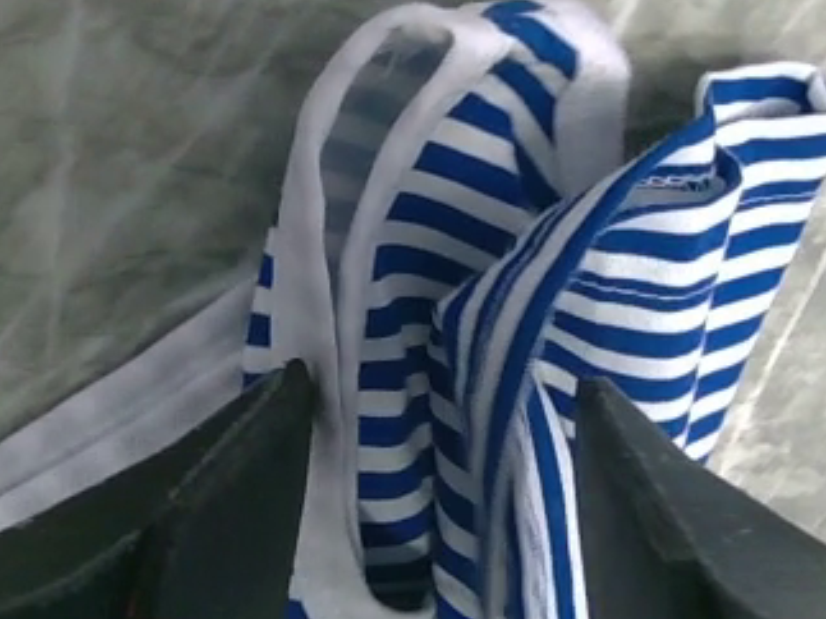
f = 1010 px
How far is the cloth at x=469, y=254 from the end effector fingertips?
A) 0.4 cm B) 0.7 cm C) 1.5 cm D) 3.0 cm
D)
